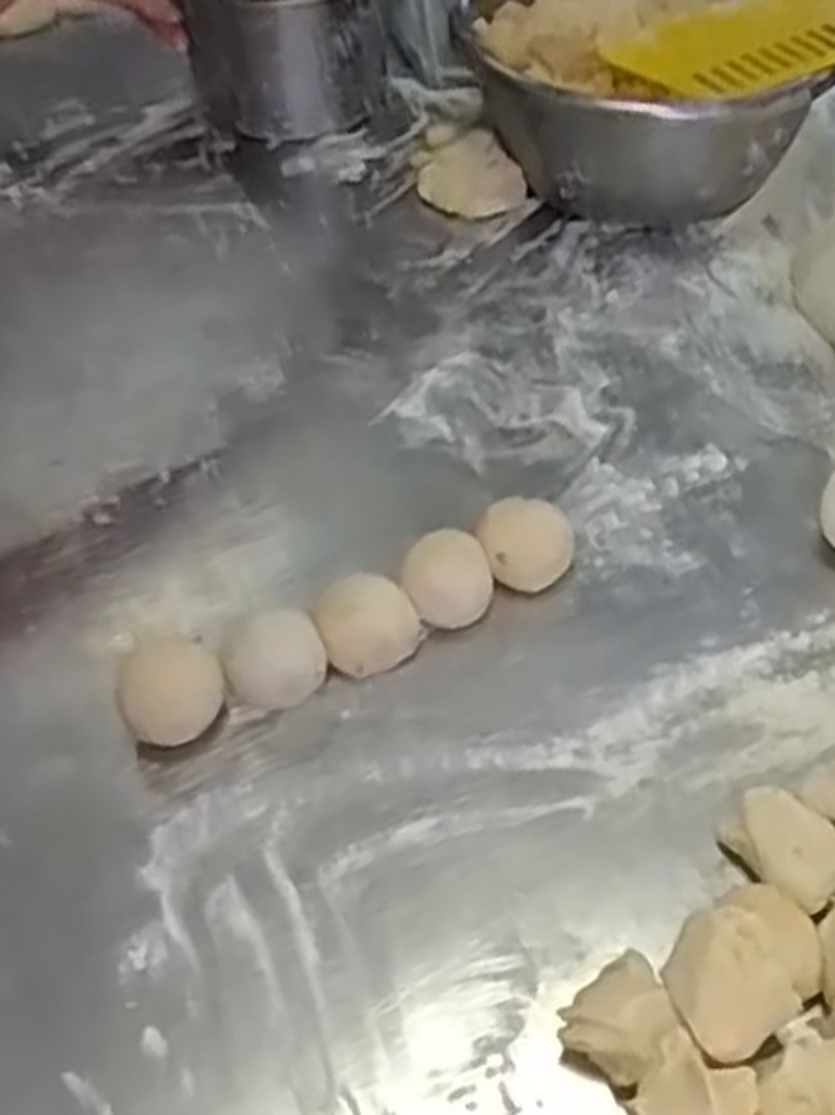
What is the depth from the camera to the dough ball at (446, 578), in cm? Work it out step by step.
Opposite edges: (446, 528), (446, 630)
Real span across the line of sight ≈ 4.8 cm
Span in pixels = 630 - 528 = 102 px
Focal length ≈ 1230 px
Depth = focal length × real span / span in pixels = 1230 × 4.8 / 102 = 57.9 cm
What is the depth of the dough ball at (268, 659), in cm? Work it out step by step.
Opposite edges: (222, 659), (327, 659)
Real span across the line of sight ≈ 4.7 cm
Span in pixels = 327 - 222 = 105 px
Depth = focal length × real span / span in pixels = 1230 × 4.7 / 105 = 55.1 cm
